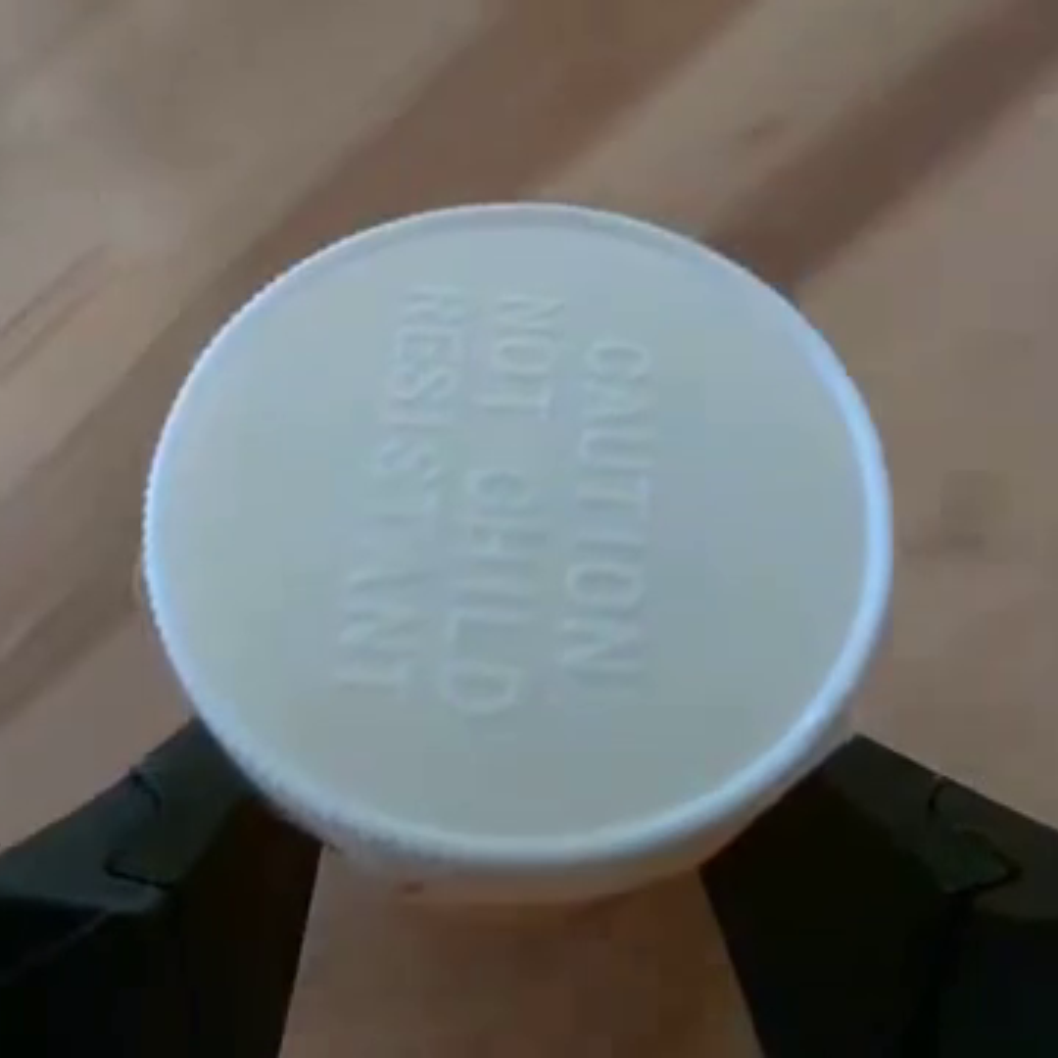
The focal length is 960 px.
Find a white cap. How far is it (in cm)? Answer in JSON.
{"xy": [518, 559], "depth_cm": 6.1}
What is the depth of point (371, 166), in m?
0.164
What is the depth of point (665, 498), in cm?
6.2
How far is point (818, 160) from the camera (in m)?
0.142
